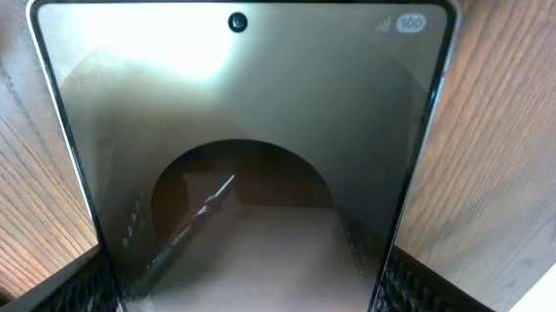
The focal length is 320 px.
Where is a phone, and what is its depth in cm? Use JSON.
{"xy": [245, 100], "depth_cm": 6.6}
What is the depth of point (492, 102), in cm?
25.6
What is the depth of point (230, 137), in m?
0.069
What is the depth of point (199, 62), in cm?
6.2
